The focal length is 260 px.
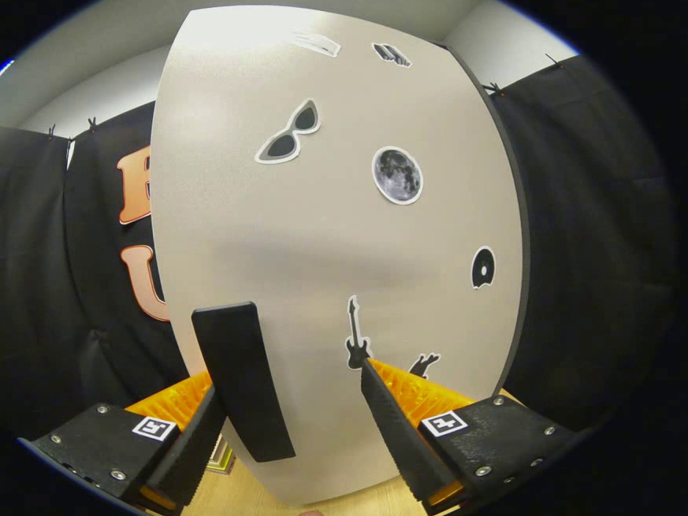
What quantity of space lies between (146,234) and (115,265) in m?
0.19

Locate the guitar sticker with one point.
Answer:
[355,335]

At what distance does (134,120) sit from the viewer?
57.3 cm

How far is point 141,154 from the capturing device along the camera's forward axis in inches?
22.69

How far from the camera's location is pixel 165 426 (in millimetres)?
56

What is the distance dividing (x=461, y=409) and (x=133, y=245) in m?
0.87

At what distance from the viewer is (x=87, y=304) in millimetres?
560

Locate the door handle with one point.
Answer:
(243, 381)

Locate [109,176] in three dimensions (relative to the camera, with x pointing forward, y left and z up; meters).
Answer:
(0.574, 0.789, 0.336)

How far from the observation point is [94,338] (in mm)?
547

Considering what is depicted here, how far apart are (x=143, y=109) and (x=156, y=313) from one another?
2.815 ft

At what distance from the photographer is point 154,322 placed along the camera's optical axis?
0.63m

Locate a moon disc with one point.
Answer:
[397, 174]

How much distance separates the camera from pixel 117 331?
598 millimetres

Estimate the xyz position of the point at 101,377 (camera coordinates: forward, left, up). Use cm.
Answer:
(50.3, 82.8, -50.8)

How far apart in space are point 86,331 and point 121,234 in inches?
17.69

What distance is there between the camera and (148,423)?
0.05m

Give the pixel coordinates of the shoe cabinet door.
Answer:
(336, 225)
